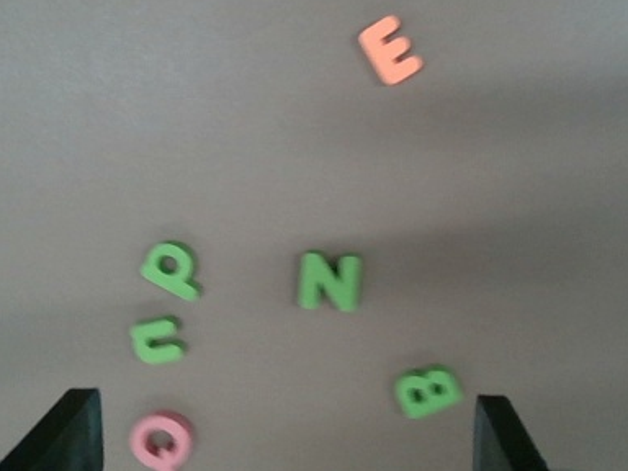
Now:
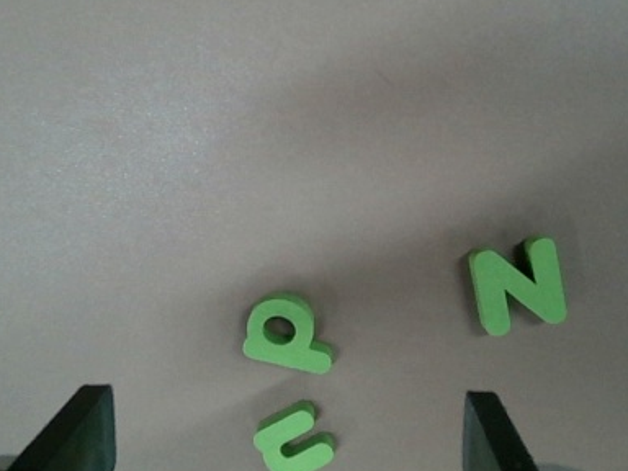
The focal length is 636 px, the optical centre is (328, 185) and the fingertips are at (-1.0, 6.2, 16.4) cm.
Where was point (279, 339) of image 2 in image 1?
[166, 270]
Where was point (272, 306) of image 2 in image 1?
[168, 248]
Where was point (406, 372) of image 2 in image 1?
[244, 316]
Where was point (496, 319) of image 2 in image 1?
[309, 299]
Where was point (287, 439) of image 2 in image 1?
[153, 336]
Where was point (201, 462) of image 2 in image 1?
[92, 335]
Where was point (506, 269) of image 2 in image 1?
[325, 268]
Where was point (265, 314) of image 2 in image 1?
[161, 252]
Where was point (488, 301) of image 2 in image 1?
[307, 286]
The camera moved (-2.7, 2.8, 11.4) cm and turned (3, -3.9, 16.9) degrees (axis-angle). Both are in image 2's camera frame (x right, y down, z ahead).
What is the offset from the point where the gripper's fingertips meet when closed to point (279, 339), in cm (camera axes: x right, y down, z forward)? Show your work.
Same point in image 1: (166, 270)
Lens distortion: small
Without the rotation = (166, 270) rotated by (-3, 3.9, -16.9) degrees = (246, 339)
Disparity in x = 246 - 279 = -33 px
Pixels from centre = 246 - 328 = -82 px
Depth = (focal length × move right - pixels from centre × move ahead) / disparity = (636 × (-2.7) - (-82) × 11.4) / (-33) = (-1717.2 - (-934.8)) / (-33) = -782.4 / (-33) = 23.7 cm
Right of the camera = (x - centre x) × depth / focal length = (279 - 328) × 23.7 / 636 = -1.8 cm
Down from the camera = (y - centre y) × depth / focal length = (339 - 185) × 23.7 / 636 = 5.7 cm
From the fingertips = (right, down, depth) - fingertips = (-1.8, 5.7, 23.7) - (-1.0, 6.2, 16.4) = (-0.8, -0.5, 7.3) cm
Would the fingertips close on that exact spot? no
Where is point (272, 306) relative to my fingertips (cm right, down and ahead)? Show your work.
Same point in image 1: (168, 248)
Lens distortion: small
Without the rotation = (168, 248) rotated by (-3, 3.9, -16.9) degrees = (241, 318)
Disparity in x = 241 - 272 = -31 px
Pixels from centre = 241 - 328 = -87 px
Depth = (focal length × move right - pixels from centre × move ahead) / disparity = (636 × (-2.7) - (-87) × 11.4) / (-31) = (-1717.2 - (-991.8)) / (-31) = -725.4 / (-31) = 23.4 cm
Right of the camera = (x - centre x) × depth / focal length = (272 - 328) × 23.4 / 636 = -2.1 cm
Down from the camera = (y - centre y) × depth / focal length = (306 - 185) × 23.4 / 636 = 4.5 cm
From the fingertips = (right, down, depth) - fingertips = (-2.1, 4.5, 23.4) - (-1.0, 6.2, 16.4) = (-1.1, -1.7, 7.0) cm
Would the fingertips close on that exact spot? no
